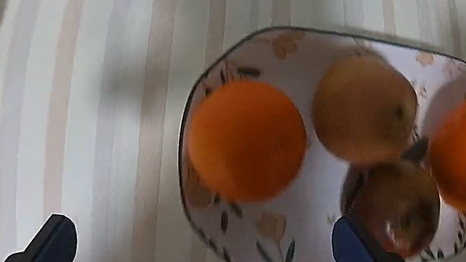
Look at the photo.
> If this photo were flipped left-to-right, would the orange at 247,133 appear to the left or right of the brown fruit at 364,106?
right
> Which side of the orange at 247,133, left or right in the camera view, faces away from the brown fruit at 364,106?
left
